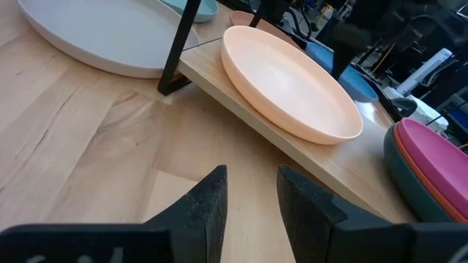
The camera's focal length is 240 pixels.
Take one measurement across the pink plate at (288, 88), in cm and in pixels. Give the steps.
True span ≈ 16.9 cm
Opposite edges: (223, 37), (352, 138)
Apparent span = sqrt((352 - 223)^2 + (138 - 37)^2) = 164 px
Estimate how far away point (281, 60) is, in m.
0.316
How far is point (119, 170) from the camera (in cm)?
16.2
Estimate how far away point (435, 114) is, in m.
2.182
